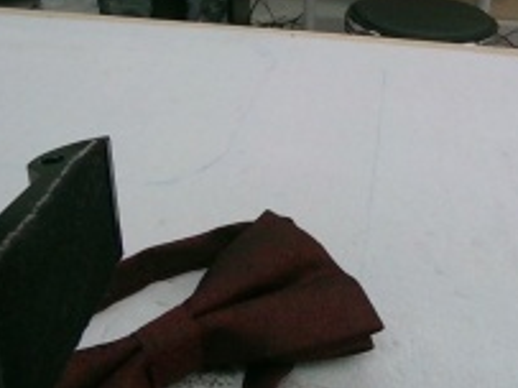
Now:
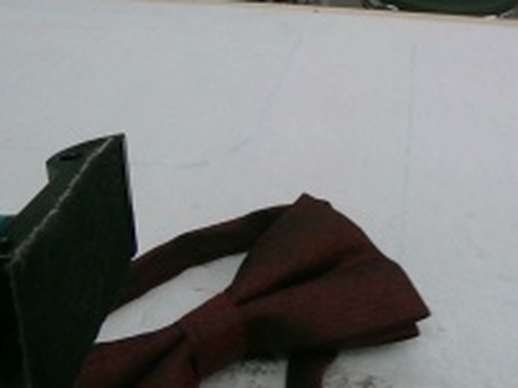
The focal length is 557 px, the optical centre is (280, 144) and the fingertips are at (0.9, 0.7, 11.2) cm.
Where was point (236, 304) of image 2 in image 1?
[193, 316]
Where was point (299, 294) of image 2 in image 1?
[256, 308]
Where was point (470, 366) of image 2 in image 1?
[422, 379]
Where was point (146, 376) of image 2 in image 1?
[101, 386]
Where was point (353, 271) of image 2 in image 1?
[311, 286]
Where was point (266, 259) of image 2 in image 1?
[226, 273]
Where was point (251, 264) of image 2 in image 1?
[211, 278]
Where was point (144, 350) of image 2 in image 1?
[100, 361]
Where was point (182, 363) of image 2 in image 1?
[137, 374]
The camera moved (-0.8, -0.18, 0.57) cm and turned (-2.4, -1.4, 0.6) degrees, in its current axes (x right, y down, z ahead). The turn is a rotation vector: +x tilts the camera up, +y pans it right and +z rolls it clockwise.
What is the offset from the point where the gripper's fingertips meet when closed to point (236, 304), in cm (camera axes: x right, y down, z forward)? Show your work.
Match in image 1: (193, 316)
Lens distortion: small
With the camera's turn undone = (193, 316) rotated by (2.4, 1.4, -0.6) degrees = (209, 291)
Disparity in x = 209 - 236 = -27 px
Pixels from centre = 209 - 280 = -71 px
Depth = (focal length · move right - pixels from centre · move ahead) / disparity = (557 · (-0.8) - (-71) · 0.57) / (-27) = (-445.6 - (-40.47)) / (-27) = -405.13 / (-27) = 15.0 cm
Right of the camera = (x - centre x) · depth / focal length = (236 - 280) · 15.0 / 557 = -1.2 cm
Down from the camera = (y - centre y) · depth / focal length = (304 - 144) · 15.0 / 557 = 4.3 cm
From the fingertips = (right, down, depth) - fingertips = (-1.2, 4.3, 15.0) - (0.9, 0.7, 11.2) = (-2.1, 3.6, 3.8) cm
Would the fingertips close on that exact spot? no
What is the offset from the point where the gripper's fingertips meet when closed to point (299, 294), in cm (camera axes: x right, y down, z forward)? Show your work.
Match in image 1: (256, 308)
Lens distortion: small
With the camera's turn undone = (256, 308) rotated by (2.4, 1.4, -0.6) degrees = (271, 283)
Disparity in x = 271 - 299 = -28 px
Pixels from centre = 271 - 280 = -9 px
Depth = (focal length · move right - pixels from centre · move ahead) / disparity = (557 · (-0.8) - (-9) · 0.57) / (-28) = (-445.6 - (-5.13)) / (-28) = -440.47 / (-28) = 15.7 cm
Right of the camera = (x - centre x) · depth / focal length = (299 - 280) · 15.7 / 557 = 0.5 cm
Down from the camera = (y - centre y) · depth / focal length = (294 - 144) · 15.7 / 557 = 4.2 cm
From the fingertips = (right, down, depth) - fingertips = (0.5, 4.2, 15.7) - (0.9, 0.7, 11.2) = (-0.4, 3.5, 4.5) cm
Would the fingertips close on that exact spot? no
